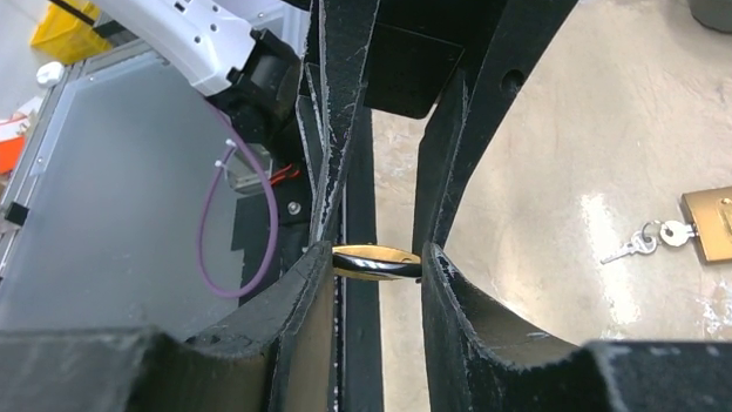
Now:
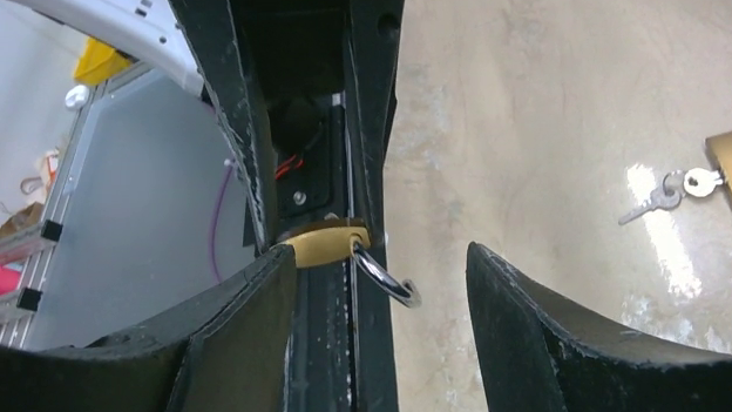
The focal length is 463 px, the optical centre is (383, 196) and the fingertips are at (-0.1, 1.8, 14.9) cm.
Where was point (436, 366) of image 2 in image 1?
[423, 384]
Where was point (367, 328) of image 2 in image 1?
[354, 341]
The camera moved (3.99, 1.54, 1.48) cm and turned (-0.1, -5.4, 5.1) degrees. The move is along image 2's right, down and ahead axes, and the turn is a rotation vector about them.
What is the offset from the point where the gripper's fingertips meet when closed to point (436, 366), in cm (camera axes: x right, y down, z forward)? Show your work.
In image 1: (423, 384)
Lens distortion: small
With the camera's turn undone = (423, 384) rotated by (0.1, 5.4, -5.1) degrees = (484, 379)
Parallax in x = 484 − 436 = 48 px
Pixels from centre = 484 − 383 = 101 px
Depth = (focal length × move right − pixels from centre × move ahead) / parallax = (463 × 3.99 − 101 × 1.48) / 48 = (1847.37 − 149.48) / 48 = 1697.89 / 48 = 35.4 cm
Right of the camera = (x − centre x) × depth / focal length = (436 − 383) × 35.4 / 463 = 4.1 cm
Down from the camera = (y − centre y) × depth / focal length = (366 − 196) × 35.4 / 463 = 13.0 cm
Offset = (right, down, depth) − fingertips = (4.1, 13.0, 35.4) − (-0.1, 1.8, 14.9) = (4.2, 11.2, 20.5) cm
Between the fingers? no
